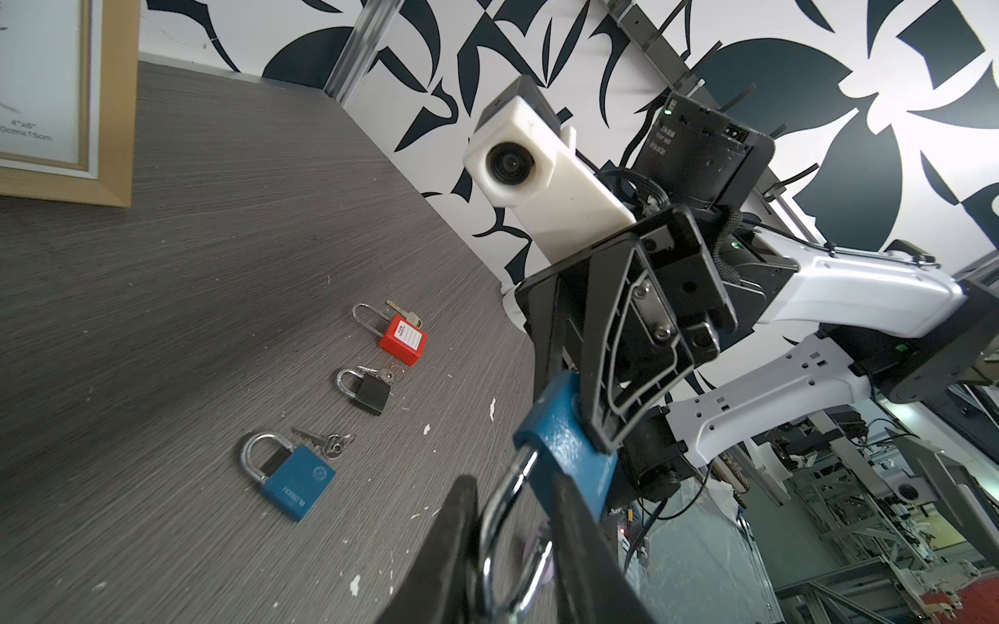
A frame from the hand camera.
### The black padlock at x=370, y=393 left of the gripper?
Yes

### Are my fingertips within 80 centimetres of the red padlock at x=403, y=342?
Yes

### Measured only along the gripper's pointing direction, how far away from the fingertips is the black padlock at x=370, y=393? I need it in cm.
19.9 centimetres

